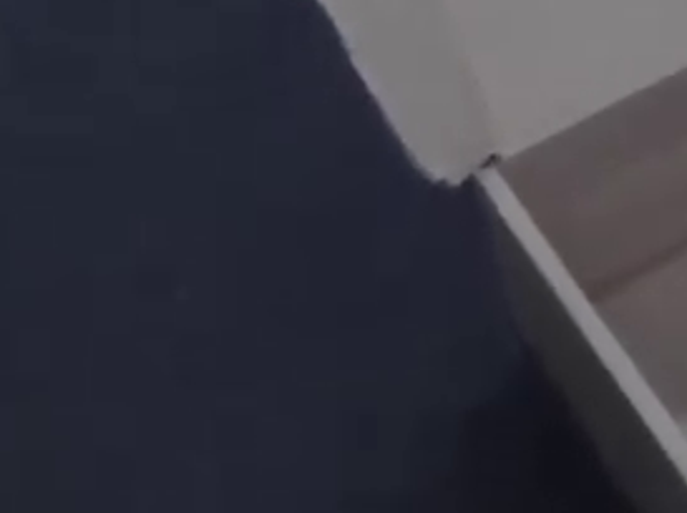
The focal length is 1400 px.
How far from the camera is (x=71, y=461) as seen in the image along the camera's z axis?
0.445 meters

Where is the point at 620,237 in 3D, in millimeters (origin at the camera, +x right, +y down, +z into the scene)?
(84, -6, 416)

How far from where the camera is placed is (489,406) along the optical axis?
422mm

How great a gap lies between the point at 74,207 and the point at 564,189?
20.1 centimetres

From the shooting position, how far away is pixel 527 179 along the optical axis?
0.370 meters

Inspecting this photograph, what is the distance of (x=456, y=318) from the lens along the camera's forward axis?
0.441 m

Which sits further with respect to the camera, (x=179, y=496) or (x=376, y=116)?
(x=376, y=116)

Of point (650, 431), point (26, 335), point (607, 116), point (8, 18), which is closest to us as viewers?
point (650, 431)

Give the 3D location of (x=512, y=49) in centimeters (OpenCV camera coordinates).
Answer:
(4.3, -5.4, 35.8)

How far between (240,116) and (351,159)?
0.163 ft

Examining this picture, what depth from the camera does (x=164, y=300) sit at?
47.1 centimetres

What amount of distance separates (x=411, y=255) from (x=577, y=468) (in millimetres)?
95

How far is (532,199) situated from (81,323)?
0.176m

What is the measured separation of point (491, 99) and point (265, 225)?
5.49 inches

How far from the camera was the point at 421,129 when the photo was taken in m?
0.295

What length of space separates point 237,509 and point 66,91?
0.647 ft

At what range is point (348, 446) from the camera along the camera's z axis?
0.426m

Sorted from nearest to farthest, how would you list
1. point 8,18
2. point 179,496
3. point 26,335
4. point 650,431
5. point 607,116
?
1. point 650,431
2. point 607,116
3. point 179,496
4. point 26,335
5. point 8,18

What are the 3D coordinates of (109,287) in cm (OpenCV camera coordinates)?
(-8.3, 1.1, 47.9)

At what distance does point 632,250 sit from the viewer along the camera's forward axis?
0.424 meters

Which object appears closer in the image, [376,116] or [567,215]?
[567,215]

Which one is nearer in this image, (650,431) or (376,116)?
(650,431)

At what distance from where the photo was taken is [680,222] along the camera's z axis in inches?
16.74
